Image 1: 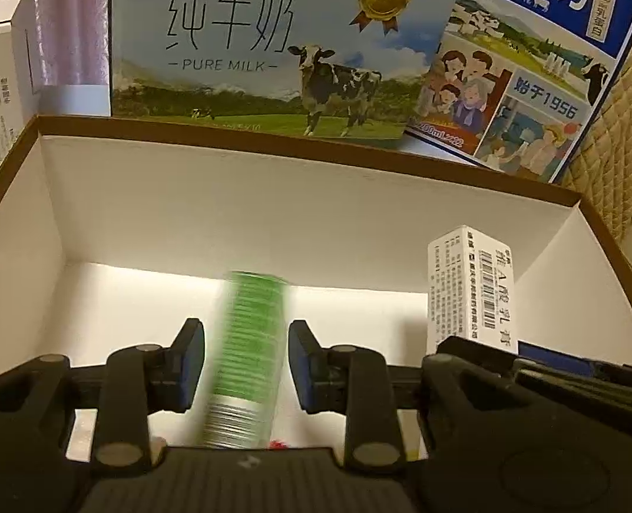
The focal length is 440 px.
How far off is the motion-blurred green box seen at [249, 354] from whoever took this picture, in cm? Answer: Around 19.9 centimeters
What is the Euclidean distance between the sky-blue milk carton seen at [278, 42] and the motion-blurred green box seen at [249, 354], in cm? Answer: Around 23.0 centimeters
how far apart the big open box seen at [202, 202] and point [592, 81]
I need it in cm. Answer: Around 40.1 centimeters
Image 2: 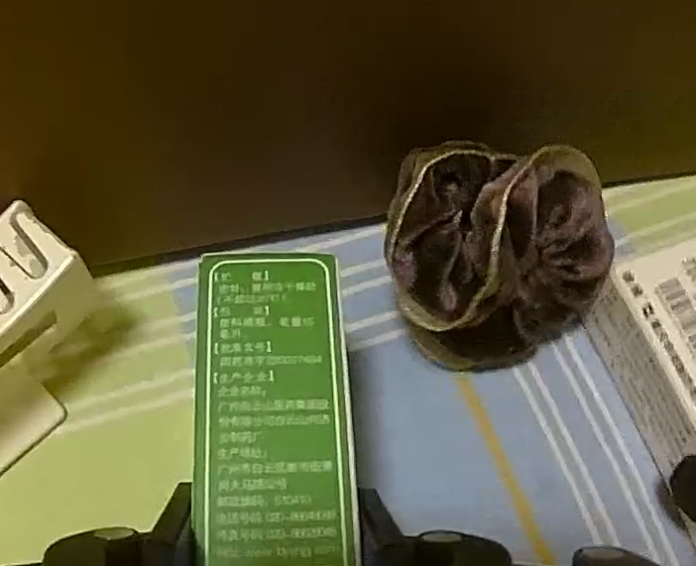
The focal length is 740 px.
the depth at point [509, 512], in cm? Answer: Around 19.0 centimeters
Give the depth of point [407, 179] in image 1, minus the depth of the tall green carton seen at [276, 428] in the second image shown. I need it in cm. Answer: 10.3 centimeters
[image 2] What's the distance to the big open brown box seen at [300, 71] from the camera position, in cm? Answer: Around 16.8 centimeters
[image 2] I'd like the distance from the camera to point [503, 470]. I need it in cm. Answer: Around 19.6 centimeters
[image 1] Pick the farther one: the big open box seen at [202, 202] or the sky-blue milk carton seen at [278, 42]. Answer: The sky-blue milk carton
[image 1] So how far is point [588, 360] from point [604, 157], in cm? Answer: Around 55.3 centimeters
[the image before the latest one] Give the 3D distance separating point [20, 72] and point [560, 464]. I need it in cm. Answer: Around 36.3 centimeters
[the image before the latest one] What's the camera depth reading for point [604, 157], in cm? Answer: Around 57.5 centimeters
